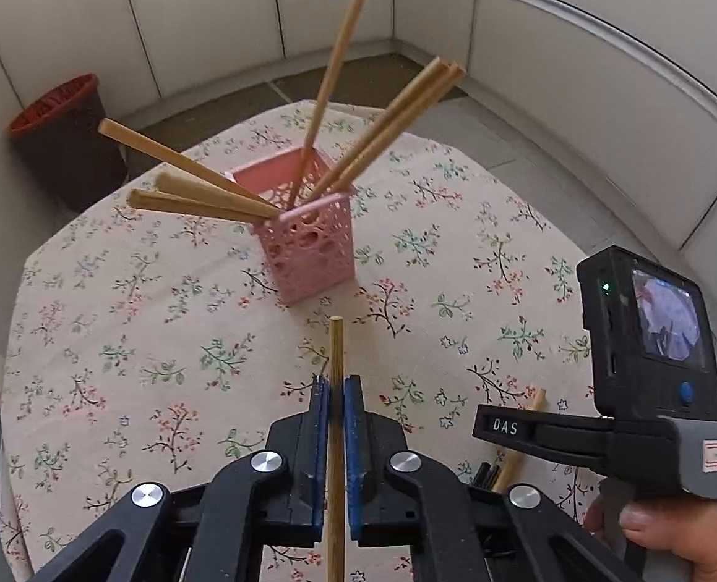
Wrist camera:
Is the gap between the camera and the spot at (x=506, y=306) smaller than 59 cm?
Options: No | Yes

Yes

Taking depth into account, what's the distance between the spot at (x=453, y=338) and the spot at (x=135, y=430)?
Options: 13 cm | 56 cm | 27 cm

27 cm

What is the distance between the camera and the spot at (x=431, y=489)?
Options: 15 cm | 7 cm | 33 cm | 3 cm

7 cm

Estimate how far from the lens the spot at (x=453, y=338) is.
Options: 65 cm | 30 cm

30 cm

